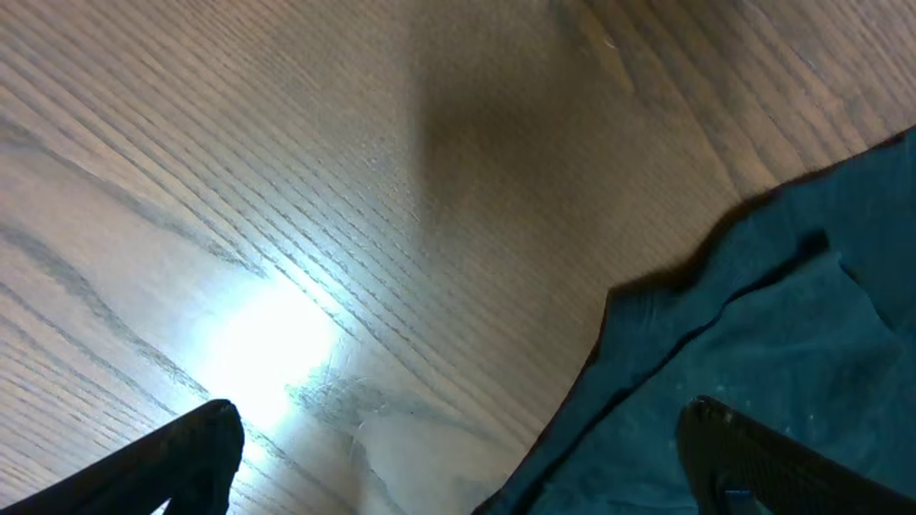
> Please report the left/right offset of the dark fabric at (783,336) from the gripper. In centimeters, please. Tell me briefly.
Around 18.0 centimetres to the right.
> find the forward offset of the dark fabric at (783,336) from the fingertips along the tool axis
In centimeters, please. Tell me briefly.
14.1 centimetres more.
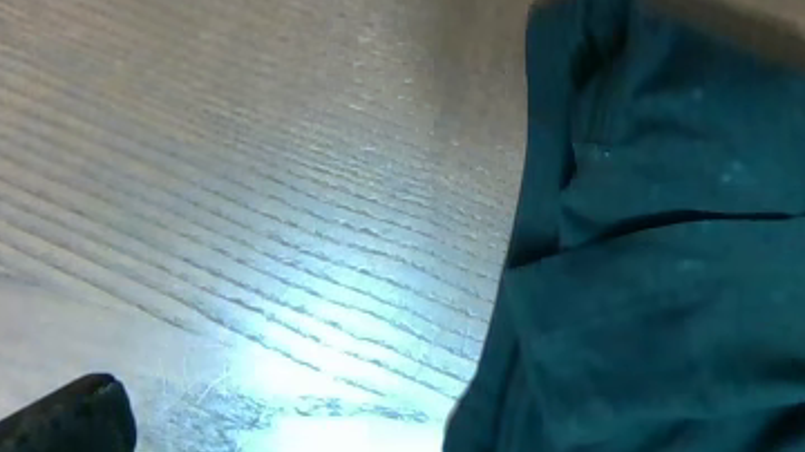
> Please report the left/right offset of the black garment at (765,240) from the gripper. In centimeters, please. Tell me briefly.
Around 9.9 centimetres to the right.
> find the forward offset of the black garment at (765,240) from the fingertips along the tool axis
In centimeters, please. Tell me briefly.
13.9 centimetres more.
